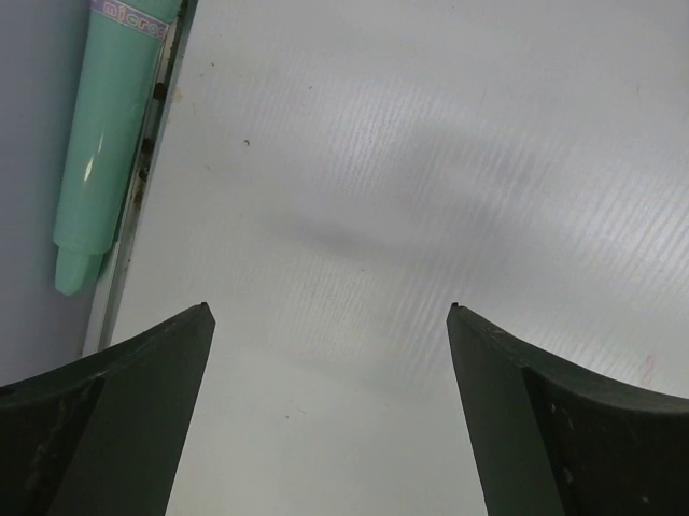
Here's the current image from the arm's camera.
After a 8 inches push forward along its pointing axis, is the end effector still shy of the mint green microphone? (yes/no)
No
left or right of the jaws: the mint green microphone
I'd say left.
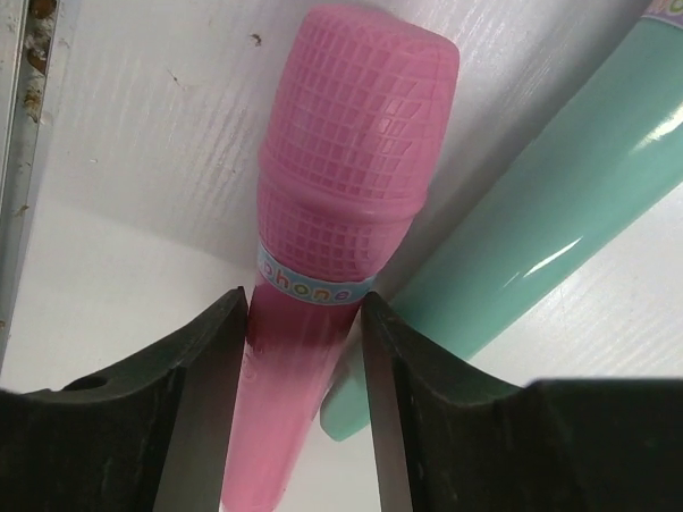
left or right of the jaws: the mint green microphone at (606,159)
I'd say right.
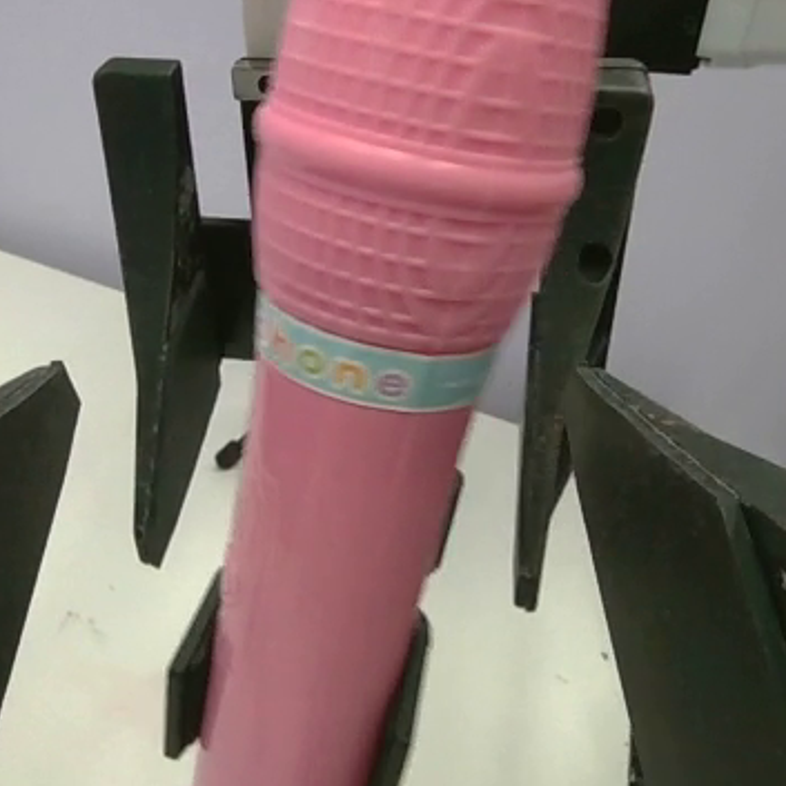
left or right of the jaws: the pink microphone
I'd say right.
